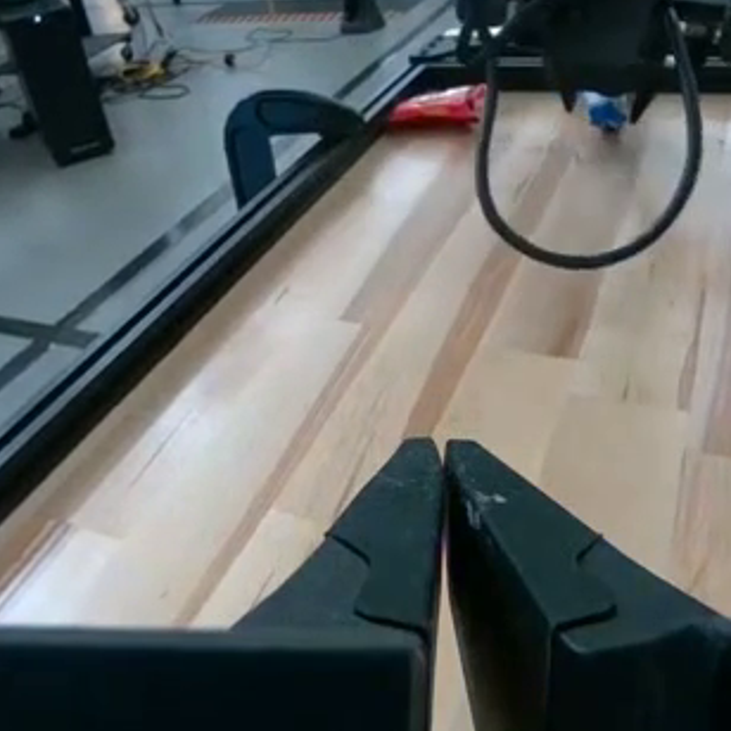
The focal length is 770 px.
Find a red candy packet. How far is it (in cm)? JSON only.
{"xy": [452, 105], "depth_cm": 55.3}
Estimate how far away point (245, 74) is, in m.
3.90
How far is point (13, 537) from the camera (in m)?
0.28
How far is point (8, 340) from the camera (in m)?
2.10
